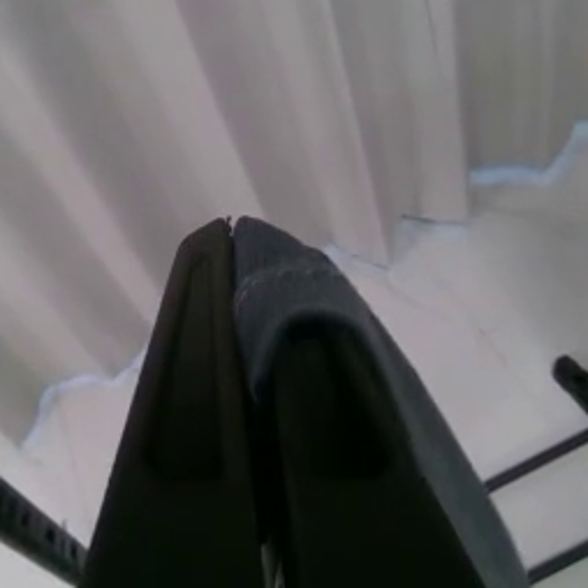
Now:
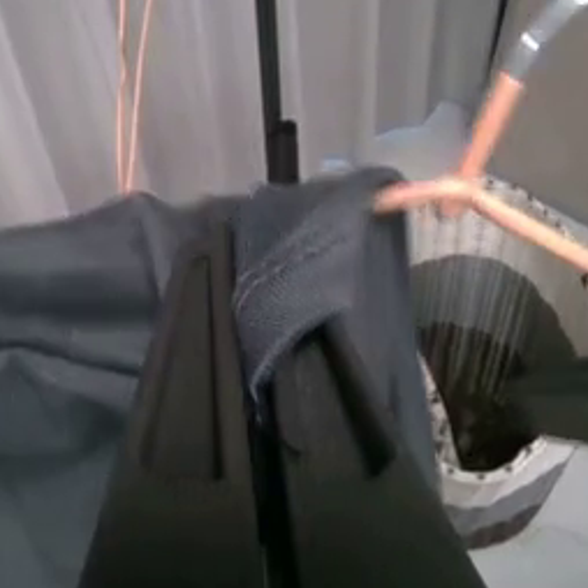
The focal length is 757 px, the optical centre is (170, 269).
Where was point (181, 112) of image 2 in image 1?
[507, 30]
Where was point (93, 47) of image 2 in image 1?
out of view
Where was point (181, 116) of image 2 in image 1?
[507, 35]
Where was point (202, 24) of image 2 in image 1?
out of view
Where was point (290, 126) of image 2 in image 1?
out of view
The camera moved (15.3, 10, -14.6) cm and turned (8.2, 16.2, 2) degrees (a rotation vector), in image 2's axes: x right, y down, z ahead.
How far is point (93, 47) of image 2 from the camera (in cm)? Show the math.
Match in image 1: out of view, so can't triangulate
Depth ≈ 135.1 cm
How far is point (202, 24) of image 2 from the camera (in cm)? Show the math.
Match in image 1: out of view, so can't triangulate
Depth ≈ 144.2 cm
